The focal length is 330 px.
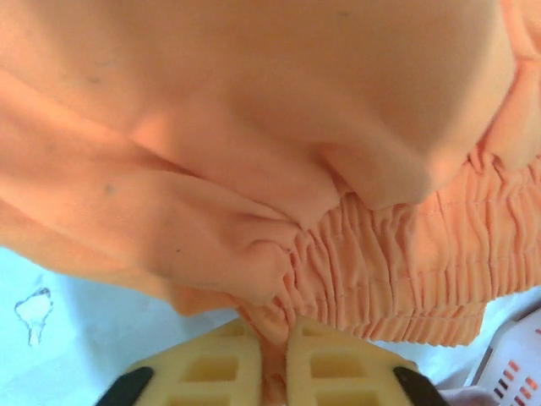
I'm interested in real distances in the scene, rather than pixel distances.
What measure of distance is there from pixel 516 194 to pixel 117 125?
15.0 cm

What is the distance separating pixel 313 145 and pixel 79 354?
8.2 cm

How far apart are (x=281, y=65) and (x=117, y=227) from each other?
0.165 ft

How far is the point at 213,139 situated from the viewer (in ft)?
0.250

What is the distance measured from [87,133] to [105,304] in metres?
0.044

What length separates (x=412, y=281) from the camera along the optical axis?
0.121 metres

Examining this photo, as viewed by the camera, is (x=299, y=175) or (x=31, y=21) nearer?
(x=31, y=21)

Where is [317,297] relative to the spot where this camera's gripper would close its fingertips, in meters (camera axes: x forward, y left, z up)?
(0.011, -0.014, 0.007)

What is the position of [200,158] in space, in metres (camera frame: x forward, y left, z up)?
(0.076, 0.016, 0.011)

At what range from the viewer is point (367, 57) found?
8.1 centimetres

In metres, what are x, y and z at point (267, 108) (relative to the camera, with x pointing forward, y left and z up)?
(0.078, 0.001, 0.023)

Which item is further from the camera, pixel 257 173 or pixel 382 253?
pixel 382 253

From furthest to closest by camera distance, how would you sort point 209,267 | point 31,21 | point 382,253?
point 382,253 → point 209,267 → point 31,21

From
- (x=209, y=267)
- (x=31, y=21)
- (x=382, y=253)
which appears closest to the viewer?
(x=31, y=21)

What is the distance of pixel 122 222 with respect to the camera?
69 millimetres

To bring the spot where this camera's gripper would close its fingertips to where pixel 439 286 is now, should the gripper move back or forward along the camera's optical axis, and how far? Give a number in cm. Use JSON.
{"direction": "forward", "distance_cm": 3.3}

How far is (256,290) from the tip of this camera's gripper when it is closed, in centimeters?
1.8

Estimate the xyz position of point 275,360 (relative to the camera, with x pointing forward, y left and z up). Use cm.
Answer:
(7.8, -0.1, -3.6)

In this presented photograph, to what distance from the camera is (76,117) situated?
0.210 feet

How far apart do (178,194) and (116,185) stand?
0.013 m

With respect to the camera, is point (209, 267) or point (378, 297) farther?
point (378, 297)

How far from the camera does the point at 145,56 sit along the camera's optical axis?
0.211 feet

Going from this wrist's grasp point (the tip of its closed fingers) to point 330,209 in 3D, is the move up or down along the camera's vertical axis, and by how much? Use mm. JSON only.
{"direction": "up", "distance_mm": 35}

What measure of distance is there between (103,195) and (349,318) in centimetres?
8.6

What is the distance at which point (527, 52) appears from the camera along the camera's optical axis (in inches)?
4.81

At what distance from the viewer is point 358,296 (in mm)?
113

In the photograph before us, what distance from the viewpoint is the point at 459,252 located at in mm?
129
